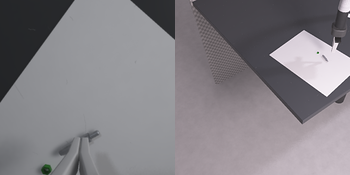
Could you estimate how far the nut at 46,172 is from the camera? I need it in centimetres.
22.6
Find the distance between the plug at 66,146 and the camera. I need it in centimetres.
21.2
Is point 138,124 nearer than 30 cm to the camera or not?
Yes
